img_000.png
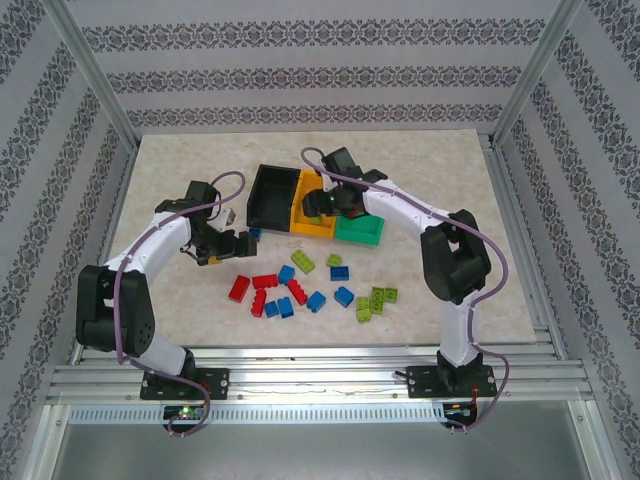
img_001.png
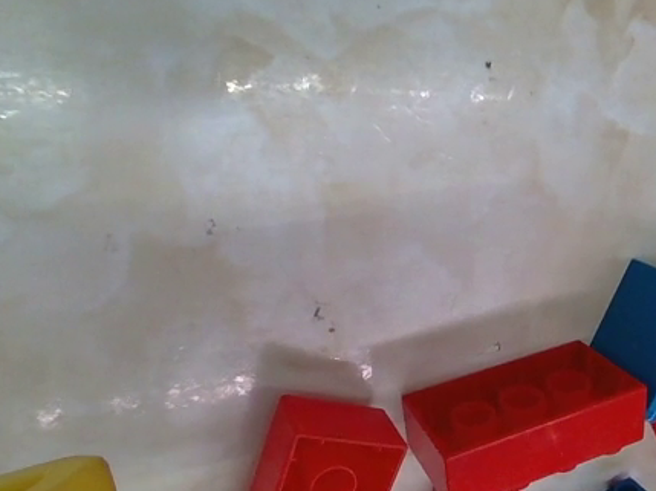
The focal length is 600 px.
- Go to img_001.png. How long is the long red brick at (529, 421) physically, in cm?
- 6.7 cm
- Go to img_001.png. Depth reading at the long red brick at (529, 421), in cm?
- 16.8 cm
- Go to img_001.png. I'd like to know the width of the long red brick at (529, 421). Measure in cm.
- 3.7 cm
